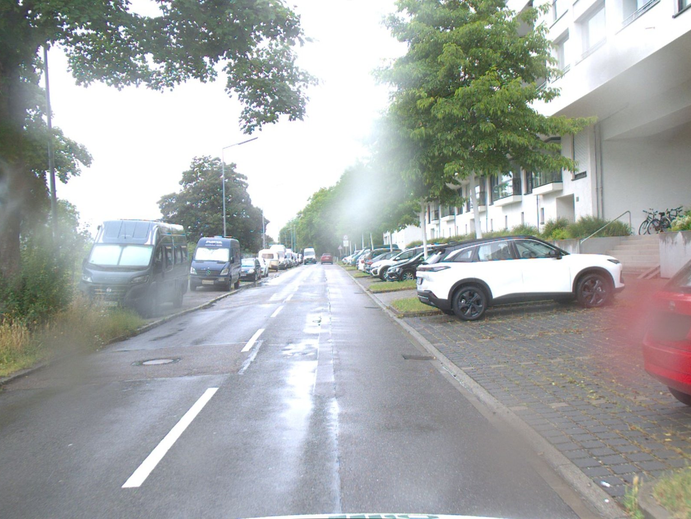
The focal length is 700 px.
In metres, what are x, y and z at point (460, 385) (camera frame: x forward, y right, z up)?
(8.24, 1.36, -1.41)

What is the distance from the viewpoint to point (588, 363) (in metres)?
8.88

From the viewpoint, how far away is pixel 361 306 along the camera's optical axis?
67.7 ft

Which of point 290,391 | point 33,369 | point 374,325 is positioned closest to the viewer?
point 290,391

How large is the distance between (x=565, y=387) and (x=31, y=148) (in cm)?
1049

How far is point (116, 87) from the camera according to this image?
16.3 metres

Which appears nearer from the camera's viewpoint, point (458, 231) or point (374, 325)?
point (374, 325)

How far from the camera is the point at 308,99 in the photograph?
14.2 metres

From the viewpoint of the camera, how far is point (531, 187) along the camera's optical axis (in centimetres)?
4238

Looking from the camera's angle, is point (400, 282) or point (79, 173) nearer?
point (79, 173)

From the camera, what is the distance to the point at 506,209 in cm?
4792

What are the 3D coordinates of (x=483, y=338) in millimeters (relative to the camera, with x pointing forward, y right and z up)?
(11850, 2344, -1283)

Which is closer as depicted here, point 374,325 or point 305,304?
point 374,325

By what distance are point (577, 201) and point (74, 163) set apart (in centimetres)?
2321

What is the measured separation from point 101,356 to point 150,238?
8.99m

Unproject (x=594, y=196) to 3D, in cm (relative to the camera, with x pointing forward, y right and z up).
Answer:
(3259, 1165, 282)

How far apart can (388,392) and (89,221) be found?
289 inches

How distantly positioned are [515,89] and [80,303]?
34.5ft

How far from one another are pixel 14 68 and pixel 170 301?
39.6 ft

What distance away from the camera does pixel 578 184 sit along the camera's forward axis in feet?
112

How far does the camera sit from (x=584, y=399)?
7.01 metres

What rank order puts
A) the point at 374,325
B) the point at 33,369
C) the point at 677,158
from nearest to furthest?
the point at 33,369 < the point at 374,325 < the point at 677,158

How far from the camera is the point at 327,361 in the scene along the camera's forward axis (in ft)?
32.5
